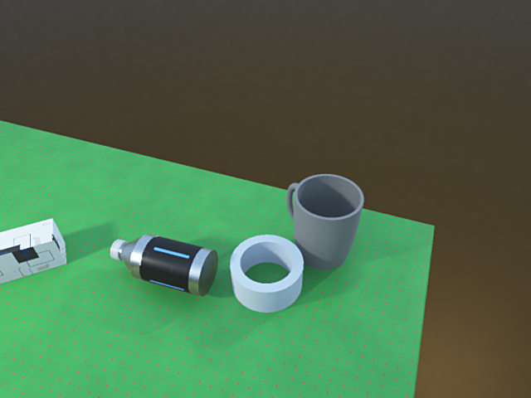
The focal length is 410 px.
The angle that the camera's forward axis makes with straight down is 48 degrees.
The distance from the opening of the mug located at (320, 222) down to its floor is 11cm.
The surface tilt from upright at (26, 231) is 90 degrees.
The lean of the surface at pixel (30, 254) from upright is 0 degrees.
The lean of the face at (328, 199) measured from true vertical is 2 degrees.
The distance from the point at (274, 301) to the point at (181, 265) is 14cm.
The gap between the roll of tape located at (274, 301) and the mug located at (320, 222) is 1cm.
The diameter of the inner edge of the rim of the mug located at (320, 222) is 9cm.
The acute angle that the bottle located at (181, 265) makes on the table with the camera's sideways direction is 18 degrees.
